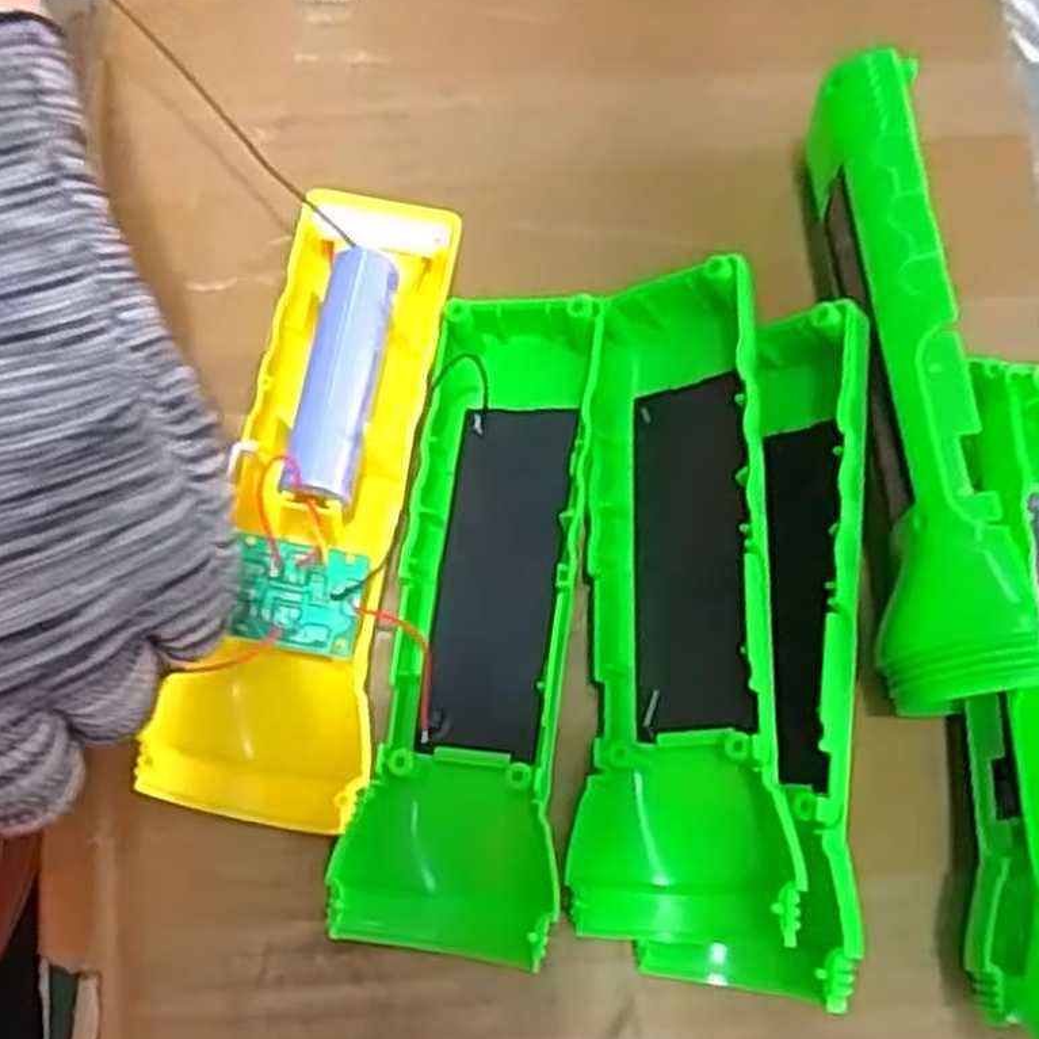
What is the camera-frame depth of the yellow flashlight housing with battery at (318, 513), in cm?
26.3
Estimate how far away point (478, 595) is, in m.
0.25
